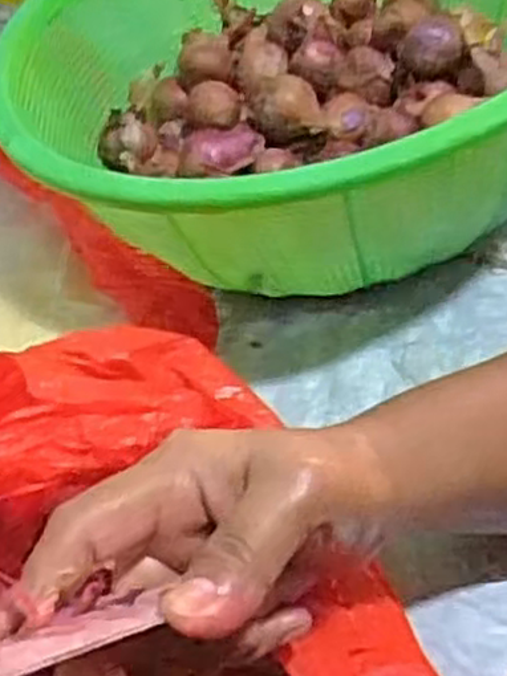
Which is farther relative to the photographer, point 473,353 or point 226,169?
point 226,169

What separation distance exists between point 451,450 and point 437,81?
32.8 centimetres

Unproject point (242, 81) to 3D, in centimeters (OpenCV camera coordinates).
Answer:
(-0.8, -16.7, 60.6)

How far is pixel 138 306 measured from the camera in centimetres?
50.8

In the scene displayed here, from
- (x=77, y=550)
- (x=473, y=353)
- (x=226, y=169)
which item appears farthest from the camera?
(x=226, y=169)

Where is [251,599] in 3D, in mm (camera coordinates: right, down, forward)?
(-1, 70, 256)

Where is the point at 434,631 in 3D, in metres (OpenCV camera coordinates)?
(0.073, 0.118, 0.386)

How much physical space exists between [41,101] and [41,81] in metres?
0.01

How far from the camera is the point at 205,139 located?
558 millimetres

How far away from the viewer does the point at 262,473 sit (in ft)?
0.91

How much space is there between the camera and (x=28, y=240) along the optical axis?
0.57 m

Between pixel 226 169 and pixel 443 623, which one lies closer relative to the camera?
pixel 443 623

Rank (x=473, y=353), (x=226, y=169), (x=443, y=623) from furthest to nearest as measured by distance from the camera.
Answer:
(x=226, y=169), (x=473, y=353), (x=443, y=623)

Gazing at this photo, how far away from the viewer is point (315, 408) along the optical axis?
481 millimetres

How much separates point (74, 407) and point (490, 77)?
33.9cm

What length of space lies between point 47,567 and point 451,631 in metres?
0.19

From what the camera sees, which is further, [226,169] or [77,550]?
[226,169]

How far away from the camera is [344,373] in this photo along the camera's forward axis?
489 millimetres

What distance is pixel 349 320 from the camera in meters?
0.52

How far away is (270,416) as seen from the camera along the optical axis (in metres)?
0.43

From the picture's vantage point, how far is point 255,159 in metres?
0.56

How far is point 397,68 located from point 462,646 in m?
0.37
